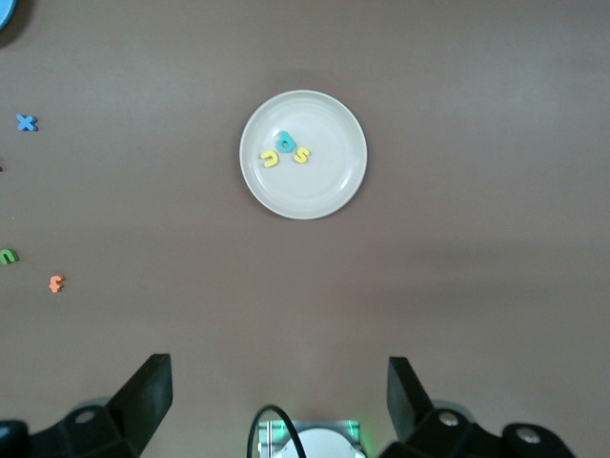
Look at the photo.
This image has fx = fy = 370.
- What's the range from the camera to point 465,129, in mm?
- Close to 595 mm.
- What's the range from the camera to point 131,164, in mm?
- Close to 599 mm.
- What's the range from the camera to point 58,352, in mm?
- Close to 668 mm.
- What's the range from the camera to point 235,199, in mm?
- Close to 614 mm.
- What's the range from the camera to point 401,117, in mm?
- Close to 590 mm.
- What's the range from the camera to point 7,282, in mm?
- Close to 638 mm.
